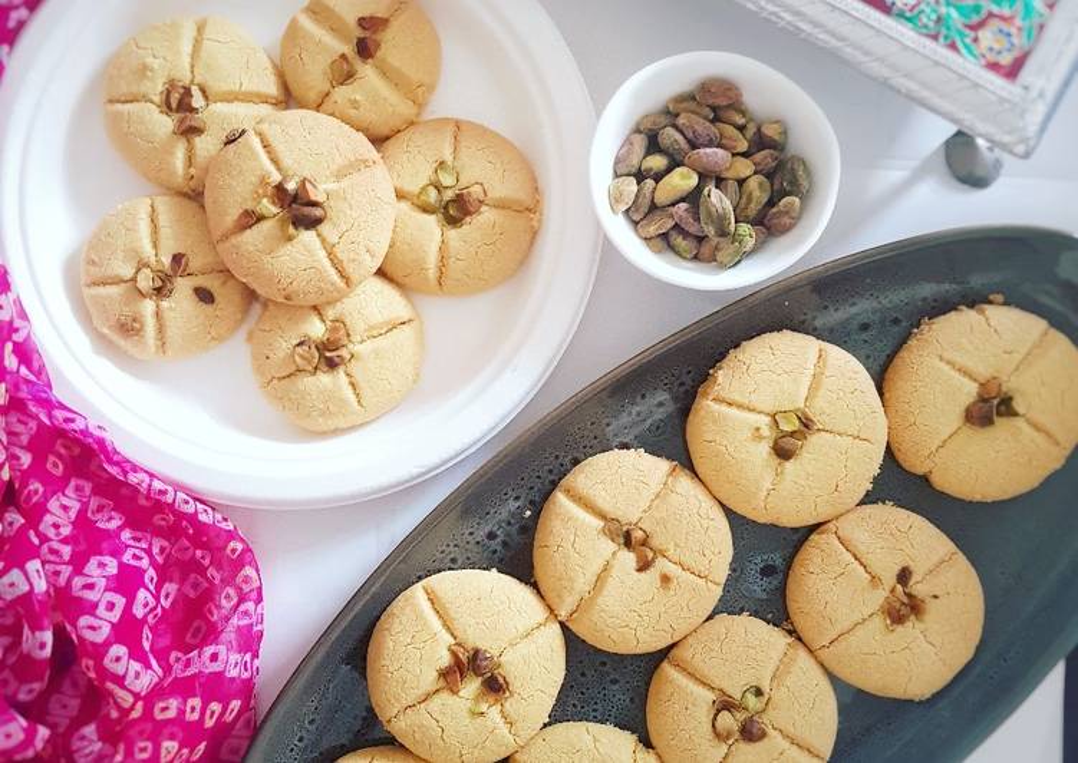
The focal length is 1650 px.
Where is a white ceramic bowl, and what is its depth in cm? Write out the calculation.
Pixel: (765, 108)
Edges: (599, 119), (834, 202)
Span in the image = √((834 - 599)² + (202 - 119)²) = 249 px
Real span ≈ 7.4 cm
Distance = focal length · real span / span in the image = 1650 · 7.4 / 249 = 49.0 cm
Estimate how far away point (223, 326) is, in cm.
50.7
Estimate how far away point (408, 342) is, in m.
0.509
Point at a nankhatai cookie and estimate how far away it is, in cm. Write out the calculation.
Pixel: (787, 430)
Edges: (686, 425), (886, 436)
Span in the image = √((886 - 686)² + (436 - 425)²) = 200 px
Real span ≈ 5.9 cm
Distance = focal length · real span / span in the image = 1650 · 5.9 / 200 = 48.7 cm
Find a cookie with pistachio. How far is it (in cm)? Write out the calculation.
Pixel: (632, 551)
Edges: (610, 451), (652, 650)
Span in the image = √((652 - 610)² + (650 - 451)²) = 203 px
Real span ≈ 6.0 cm
Distance = focal length · real span / span in the image = 1650 · 6.0 / 203 = 48.8 cm
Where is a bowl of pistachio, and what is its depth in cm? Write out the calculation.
Pixel: (714, 171)
Edges: (593, 154), (837, 188)
Span in the image = √((837 - 593)² + (188 - 154)²) = 246 px
Real span ≈ 7.3 cm
Distance = focal length · real span / span in the image = 1650 · 7.3 / 246 = 49.0 cm
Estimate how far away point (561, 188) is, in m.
0.510
